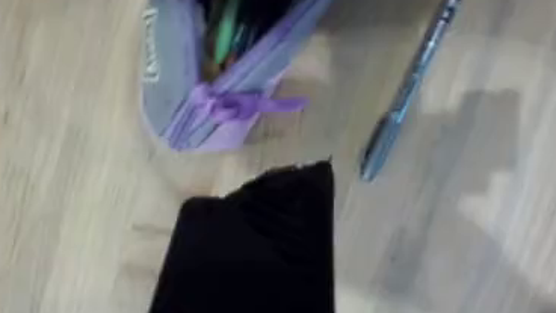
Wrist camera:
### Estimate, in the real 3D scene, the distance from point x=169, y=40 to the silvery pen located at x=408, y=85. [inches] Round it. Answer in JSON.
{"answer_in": 6}

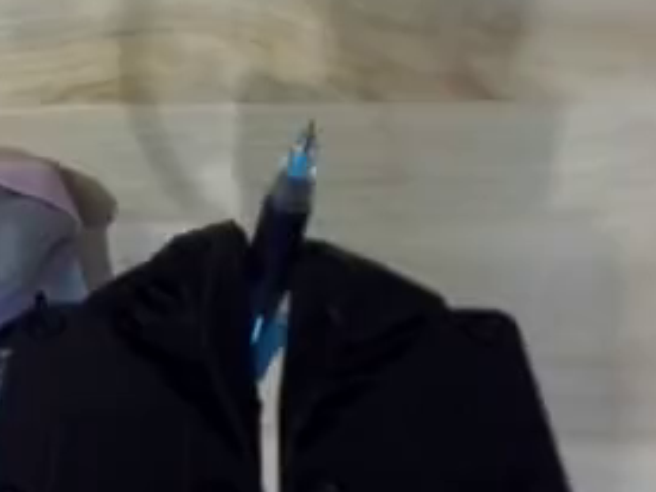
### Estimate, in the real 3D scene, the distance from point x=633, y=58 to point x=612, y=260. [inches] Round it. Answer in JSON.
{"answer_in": 3}

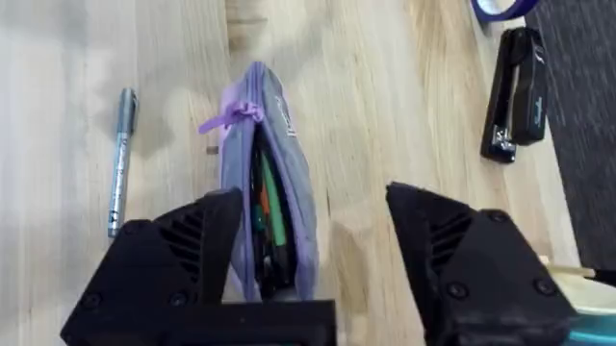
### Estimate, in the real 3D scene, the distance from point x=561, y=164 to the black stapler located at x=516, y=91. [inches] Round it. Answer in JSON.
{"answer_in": 55}

